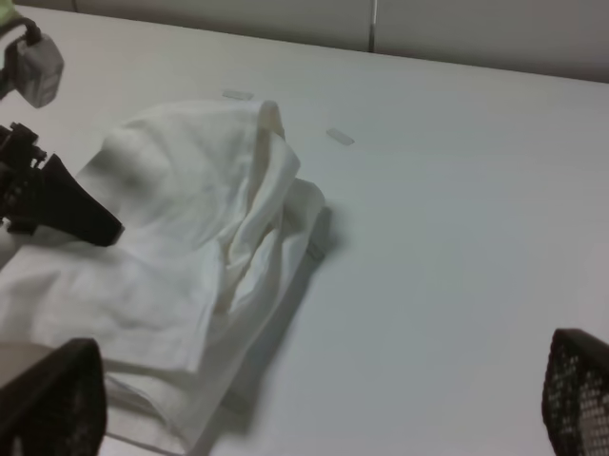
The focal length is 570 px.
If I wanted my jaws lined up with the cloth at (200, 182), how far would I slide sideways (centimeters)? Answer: left: 7.6 centimeters
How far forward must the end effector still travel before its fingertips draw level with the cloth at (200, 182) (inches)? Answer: approximately 11.3 inches
